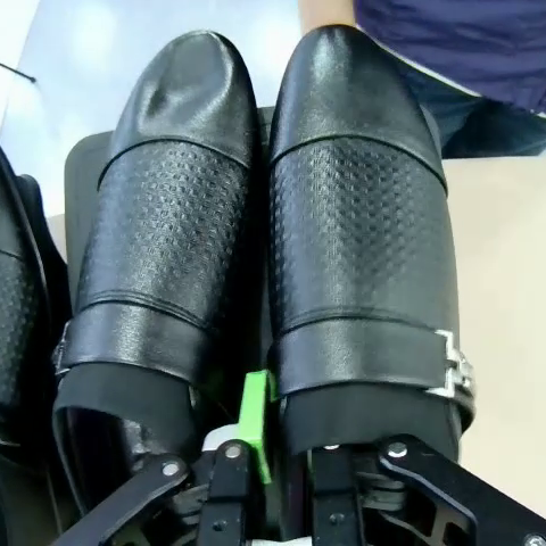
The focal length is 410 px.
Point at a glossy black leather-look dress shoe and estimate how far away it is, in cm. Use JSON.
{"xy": [151, 370], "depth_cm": 12.8}
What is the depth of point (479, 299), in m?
0.291
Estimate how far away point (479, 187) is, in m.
0.305
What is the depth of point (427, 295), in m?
0.125
